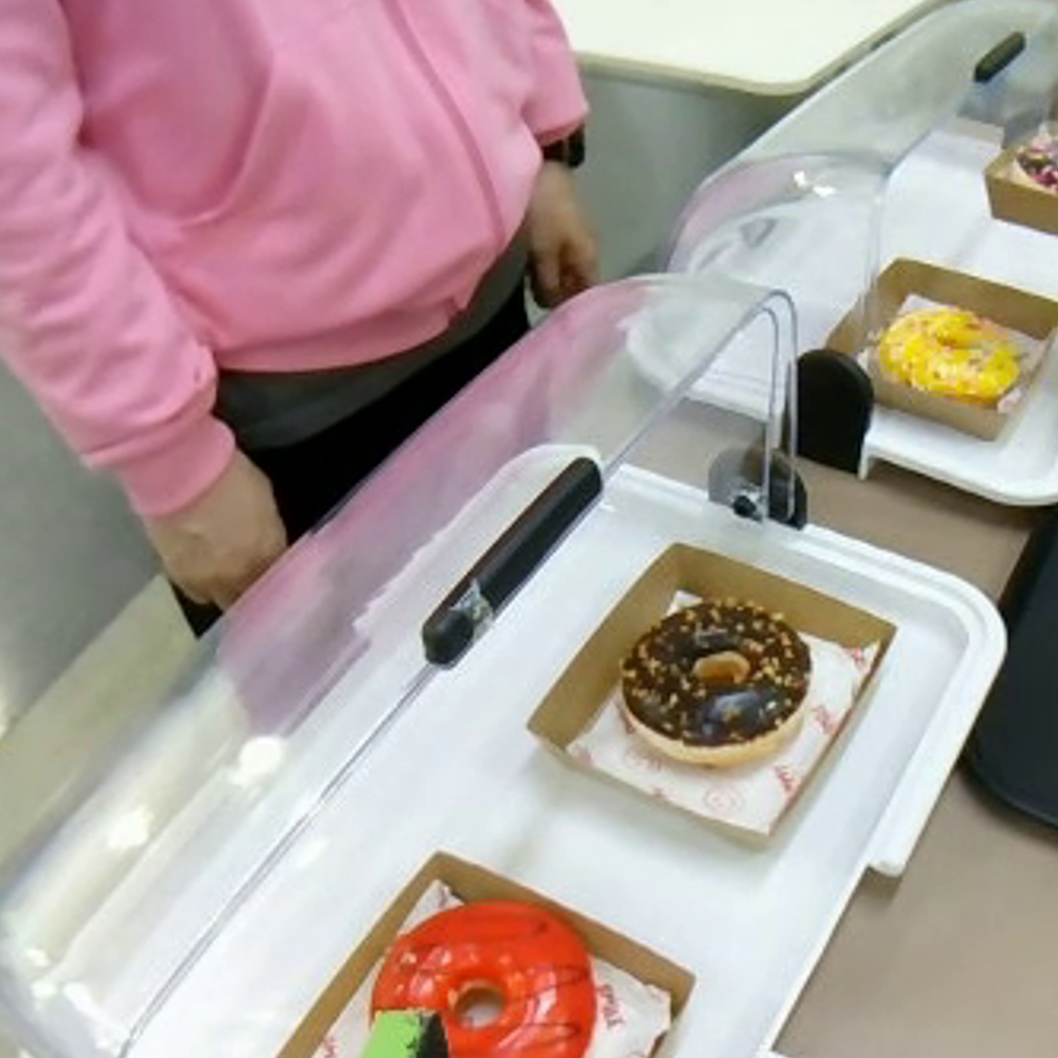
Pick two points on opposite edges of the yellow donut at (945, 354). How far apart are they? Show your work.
Physical size ≈ 9.2 cm
Opposite edges: (884, 334), (1019, 372)
Size in the image = √((1019 − 884)² + (372 − 334)²) = 140 px
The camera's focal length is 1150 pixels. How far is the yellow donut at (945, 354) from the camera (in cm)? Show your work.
Depth = focal length × physical size ÷ size in the image = 1150 × 9.2 ÷ 140 = 75.6 cm
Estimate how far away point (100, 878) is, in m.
0.317
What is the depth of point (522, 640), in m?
0.603
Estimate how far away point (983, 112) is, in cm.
97.1
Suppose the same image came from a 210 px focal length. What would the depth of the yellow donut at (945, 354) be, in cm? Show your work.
Depth = focal length × physical size ÷ size in the image = 210 × 9.2 ÷ 140 = 13.8 cm
